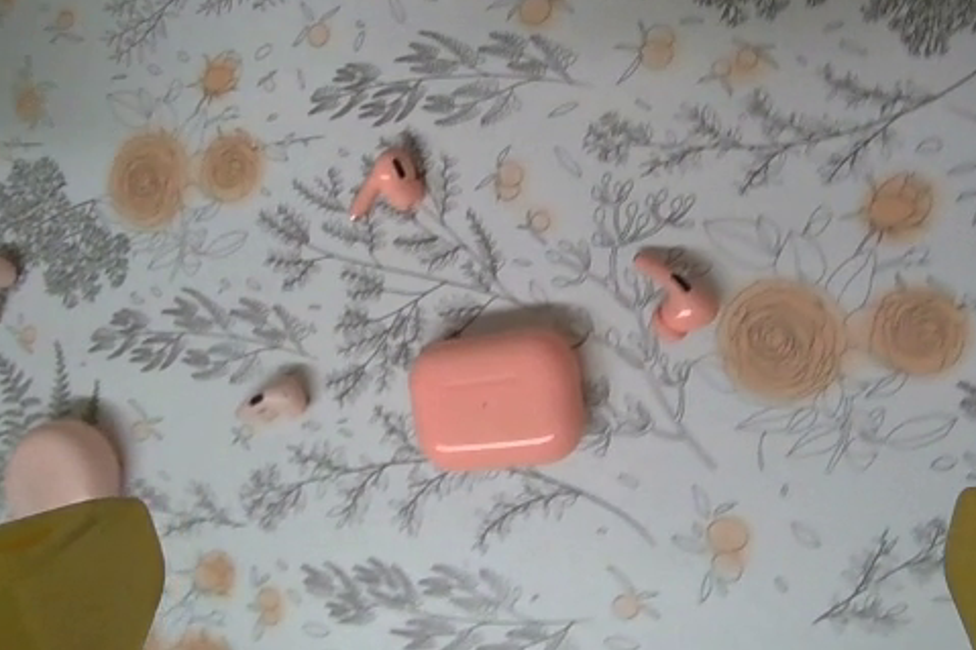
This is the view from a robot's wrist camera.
If the earbud at column 689, row 308 swapped spots with whatever lies at the centre of the frame, would the earbud at column 689, row 308 head right or left?
left

Moving sideways at a steady speed, the earbud at column 689, row 308 would exit the picture quickest by heading which way, left or right?
right

